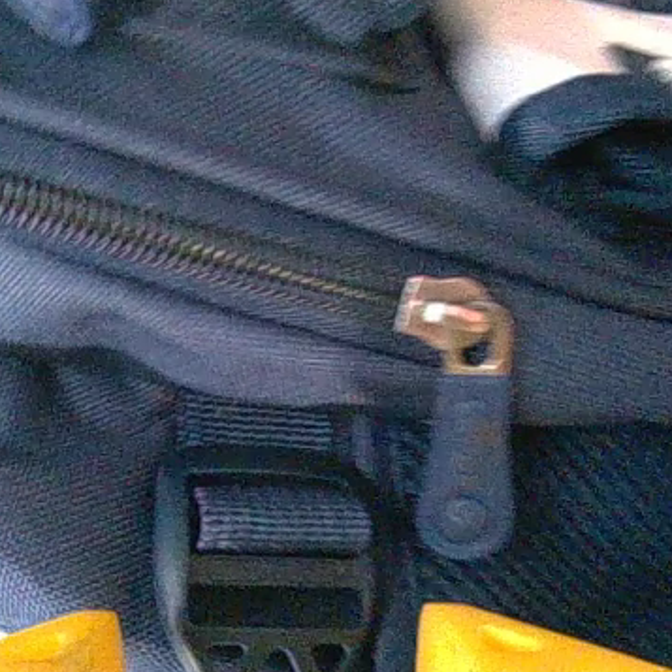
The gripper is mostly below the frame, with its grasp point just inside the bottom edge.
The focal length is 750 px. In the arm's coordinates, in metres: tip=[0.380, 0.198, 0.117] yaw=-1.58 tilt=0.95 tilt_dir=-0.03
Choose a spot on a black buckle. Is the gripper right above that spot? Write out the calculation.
Black buckle: at (266, 571)
Going straight down, the gripper lands at: (263, 661)
Offset right in the picture ≈ 0.001 m
Offset up in the picture ≈ 0.012 m
Picture right, in the arm's axes = (cos(yaw), sin(yaw)) = (cos(-1.58), sin(-1.58)) = (-0.009, -1.000)
Picture up, in the arm's axes = (-sin(yaw), cos(yaw)) = (1.000, -0.009)
Move = offset right * picture right + offset up * picture up = 0.001 * (-0.009, -1.000) + 0.012 * (1.000, -0.009) = (0.012, -0.001) m
New position = tip + move = (0.380, 0.198) + (0.012, -0.001) = (0.392, 0.197) m
Distance to move = sqrt(0.012^2 + (-0.001)^2) = 0.012 m
Lined up (within 0.02 m)? 0.012 < 0.02, so yes
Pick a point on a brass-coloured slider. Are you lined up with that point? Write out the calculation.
Brass-coloured slider: at (464, 332)
Going straight down, the gripper lands at: (263, 661)
Offset right in the picture ≈ 0.030 m
Offset up in the picture ≈ 0.041 m
Picture right, in the arm's axes = (cos(yaw), sin(yaw)) = (cos(-1.58), sin(-1.58)) = (-0.009, -1.000)
Picture up, in the arm's axes = (-sin(yaw), cos(yaw)) = (1.000, -0.009)
Move = offset right * picture right + offset up * picture up = 0.030 * (-0.009, -1.000) + 0.041 * (1.000, -0.009) = (0.041, -0.030) m
New position = tip + move = (0.380, 0.198) + (0.041, -0.030) = (0.421, 0.168) m
Distance to move = sqrt(0.041^2 + (-0.030)^2) = 0.051 m
Lined up (within 0.02 m)? 0.051 >= 0.02, so no
